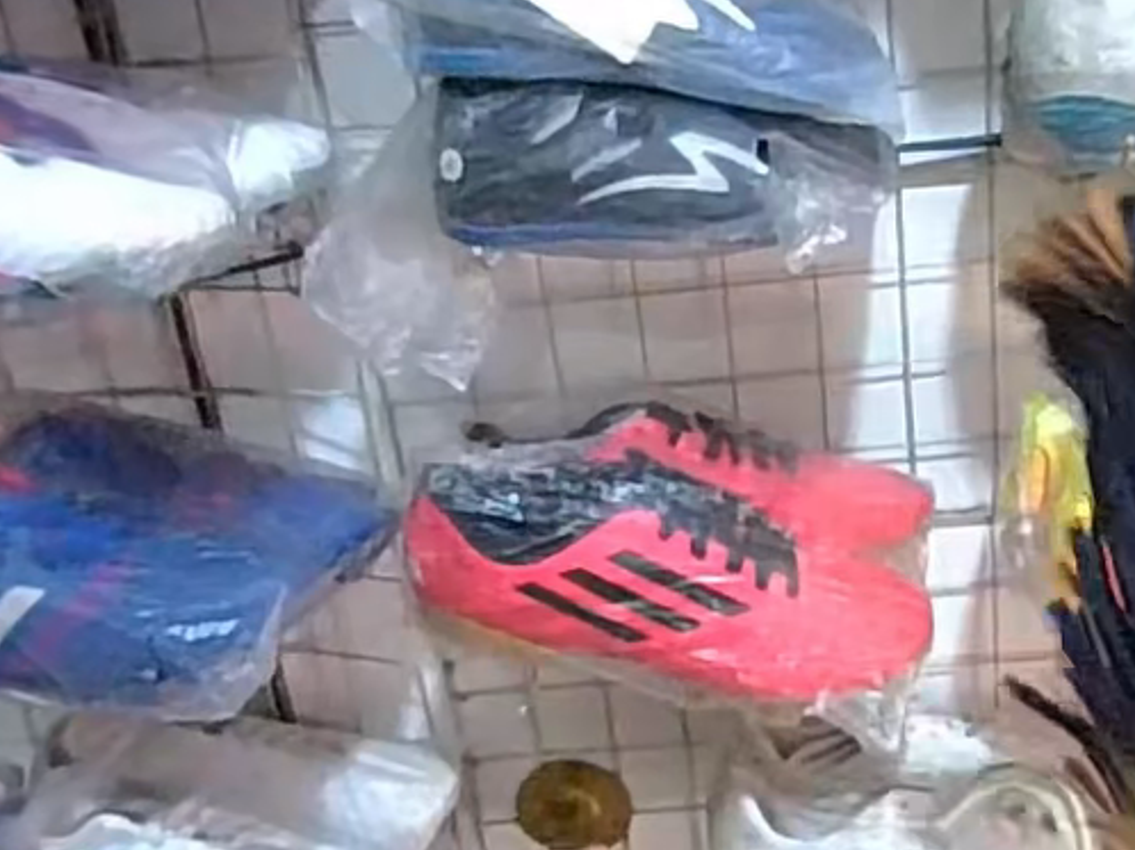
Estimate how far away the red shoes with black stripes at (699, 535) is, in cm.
65.2
